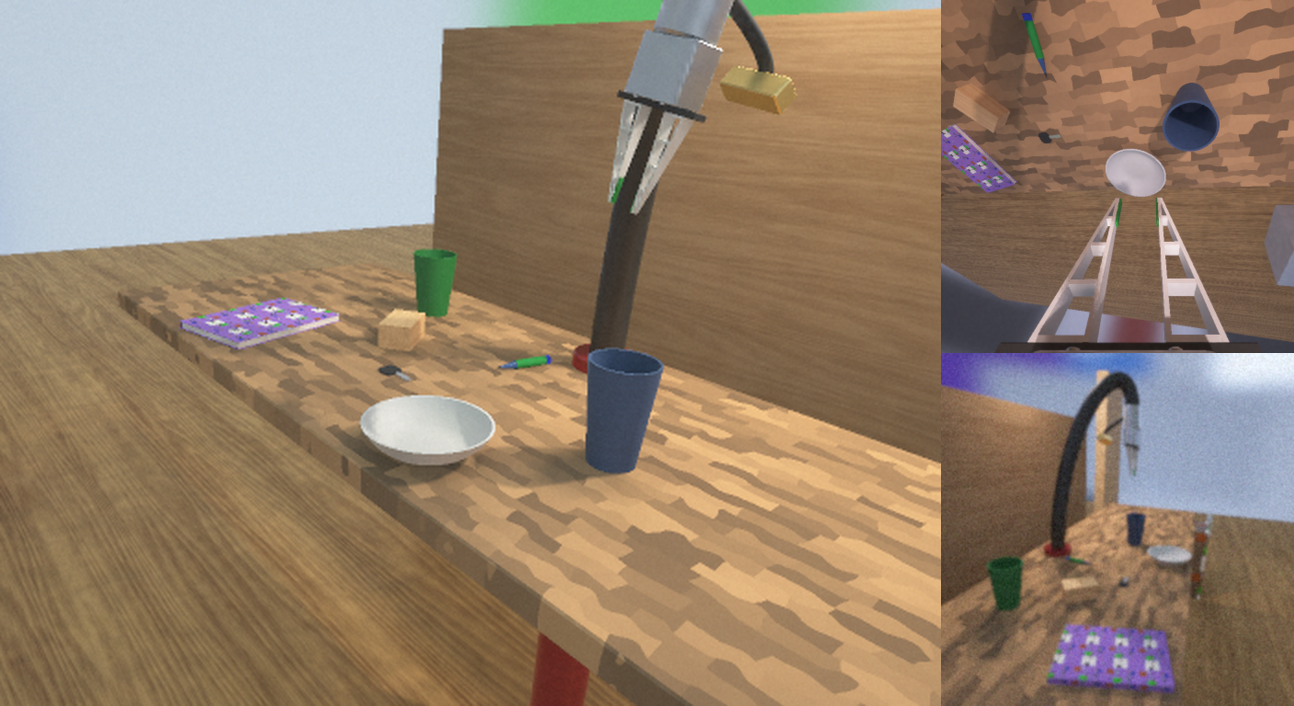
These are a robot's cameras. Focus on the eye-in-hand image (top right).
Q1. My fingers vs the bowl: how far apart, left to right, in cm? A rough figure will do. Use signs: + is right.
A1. -2

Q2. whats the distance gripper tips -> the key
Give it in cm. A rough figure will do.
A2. 37

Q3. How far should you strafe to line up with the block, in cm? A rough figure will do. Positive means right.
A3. -31

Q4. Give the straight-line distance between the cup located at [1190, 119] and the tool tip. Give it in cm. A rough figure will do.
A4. 22

